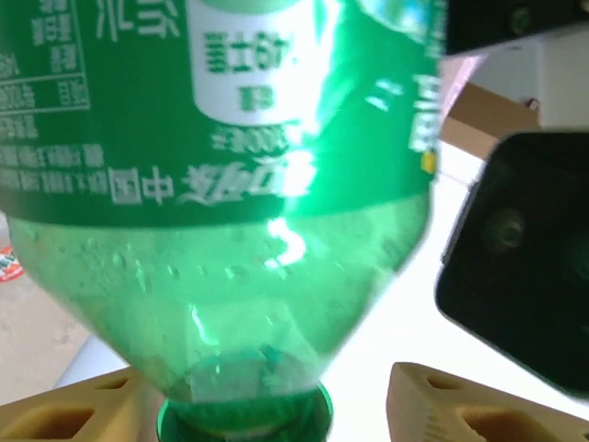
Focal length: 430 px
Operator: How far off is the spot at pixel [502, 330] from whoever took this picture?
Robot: 82 millimeters
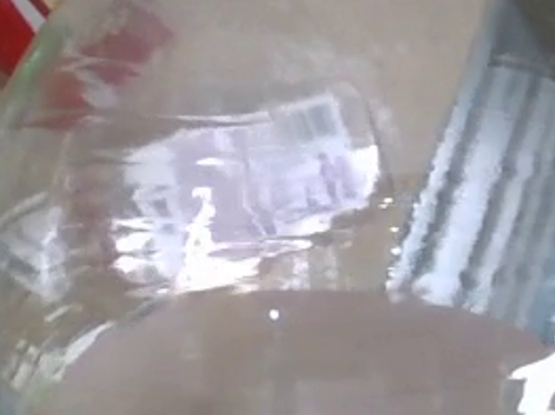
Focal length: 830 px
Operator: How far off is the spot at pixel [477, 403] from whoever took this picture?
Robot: 52 millimeters
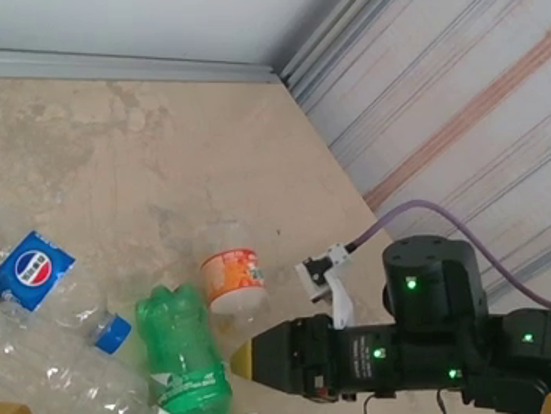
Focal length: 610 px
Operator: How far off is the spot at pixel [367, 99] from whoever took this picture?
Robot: 984 millimeters
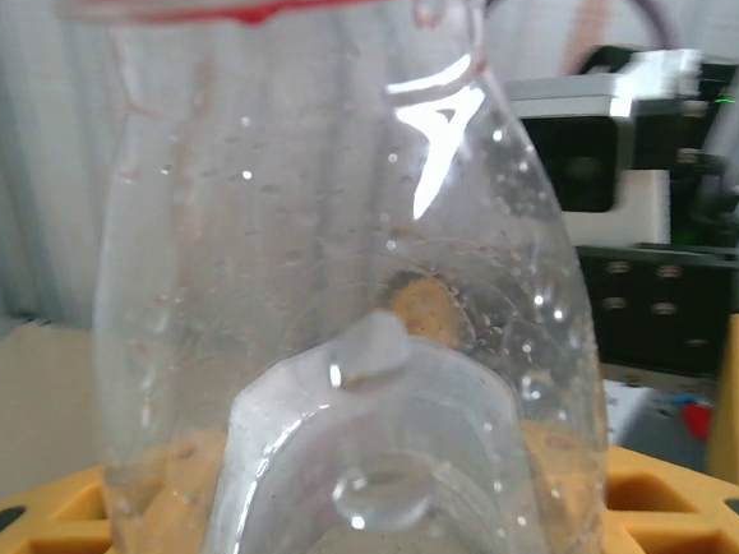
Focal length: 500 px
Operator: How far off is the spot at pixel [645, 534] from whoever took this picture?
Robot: 59 millimeters
